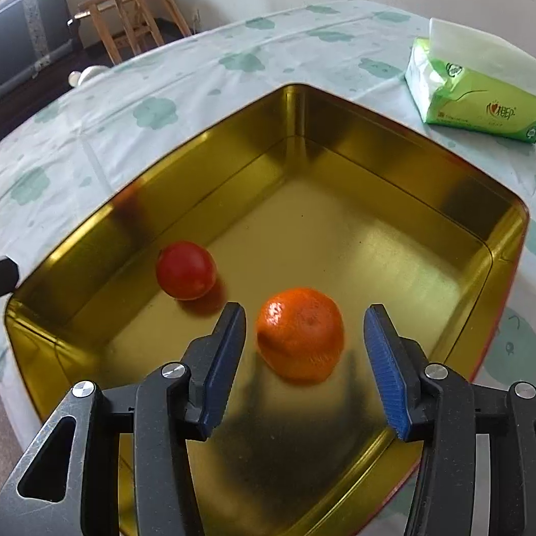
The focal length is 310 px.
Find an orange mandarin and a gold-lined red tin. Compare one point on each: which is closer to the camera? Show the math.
Orange mandarin: pixel (300, 333), depth: about 12.4 cm
Gold-lined red tin: pixel (496, 241), depth: about 16.7 cm
Depths: 12.4 < 16.7
Answer: orange mandarin
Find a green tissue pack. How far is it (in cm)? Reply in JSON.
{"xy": [480, 99], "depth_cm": 22.2}
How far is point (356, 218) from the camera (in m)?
0.19
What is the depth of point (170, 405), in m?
0.06
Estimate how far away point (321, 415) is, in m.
0.13
